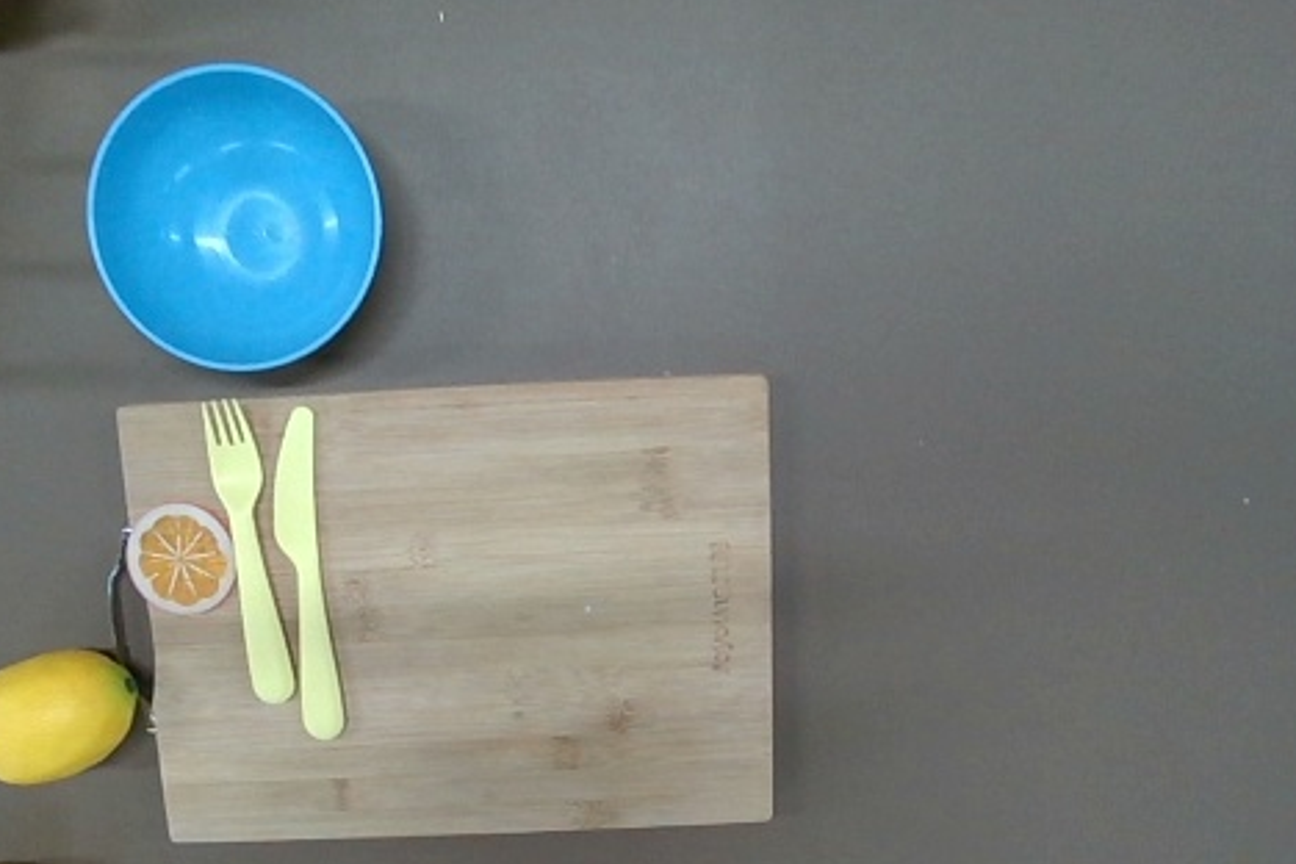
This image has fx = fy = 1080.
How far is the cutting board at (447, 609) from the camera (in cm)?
56.5
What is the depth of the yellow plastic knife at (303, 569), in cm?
56.5
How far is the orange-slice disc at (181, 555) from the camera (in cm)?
56.0
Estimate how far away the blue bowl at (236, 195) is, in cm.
48.0
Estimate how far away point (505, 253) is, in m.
0.538
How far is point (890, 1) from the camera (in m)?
0.515
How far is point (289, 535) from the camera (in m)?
0.548
